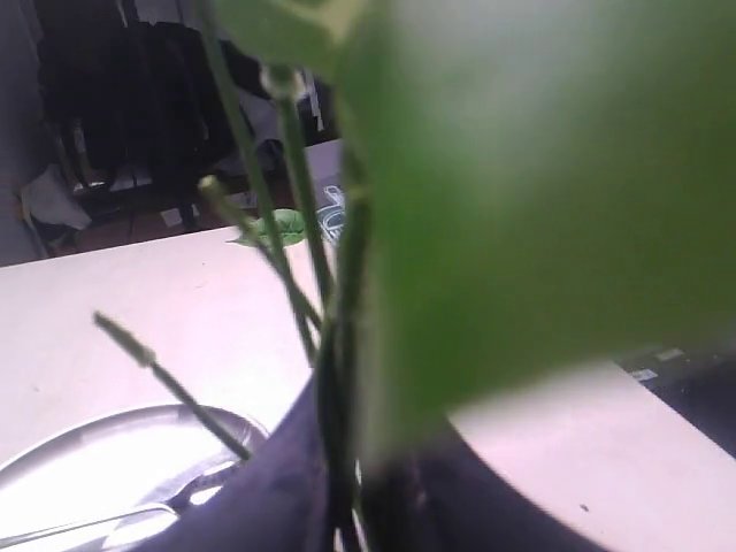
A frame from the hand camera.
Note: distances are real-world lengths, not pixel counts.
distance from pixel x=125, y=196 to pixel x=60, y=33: 60.4 centimeters.
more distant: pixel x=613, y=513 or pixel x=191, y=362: Pixel x=191, y=362.
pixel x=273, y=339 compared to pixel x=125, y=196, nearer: Pixel x=273, y=339.
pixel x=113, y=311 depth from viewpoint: 59.1 centimeters.
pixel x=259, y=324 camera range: 50.5 centimeters.
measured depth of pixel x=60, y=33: 198.1 centimeters.
